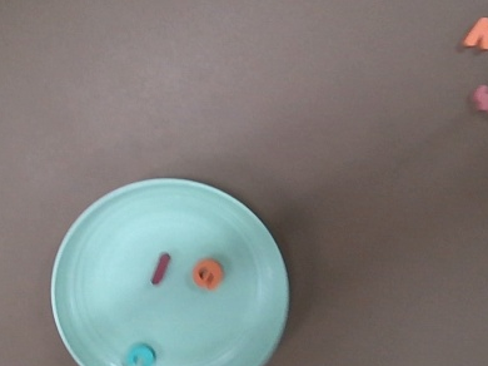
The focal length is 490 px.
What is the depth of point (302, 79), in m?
0.405
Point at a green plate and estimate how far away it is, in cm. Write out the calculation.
Position in the image: (174, 342)
Endpoints: (53, 293), (287, 293)
Apparent span = 287 - 53 = 234 px
Real span: about 19.6 cm
Distance from the camera = focal length * real span / apparent span = 490 * 19.6 / 234 = 41.0 cm
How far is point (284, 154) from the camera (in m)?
0.413
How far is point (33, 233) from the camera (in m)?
0.421
